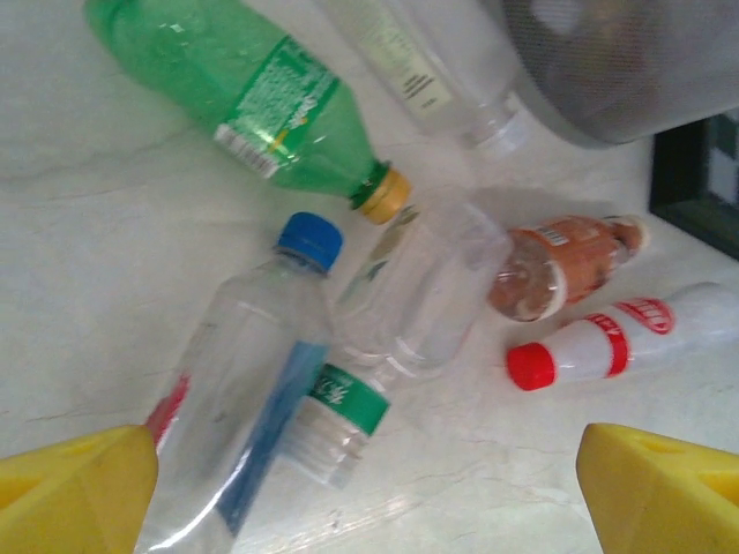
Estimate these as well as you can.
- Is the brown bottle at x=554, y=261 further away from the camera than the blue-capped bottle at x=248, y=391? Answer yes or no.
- yes
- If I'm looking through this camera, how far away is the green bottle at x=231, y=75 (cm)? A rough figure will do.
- approximately 19 cm
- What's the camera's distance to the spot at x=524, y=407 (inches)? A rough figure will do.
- approximately 13 in
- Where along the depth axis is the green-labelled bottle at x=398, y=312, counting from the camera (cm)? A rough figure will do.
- approximately 22 cm
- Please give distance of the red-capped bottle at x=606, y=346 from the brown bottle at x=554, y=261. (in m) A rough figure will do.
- approximately 0.09 m
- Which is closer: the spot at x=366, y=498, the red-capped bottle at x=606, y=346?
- the spot at x=366, y=498
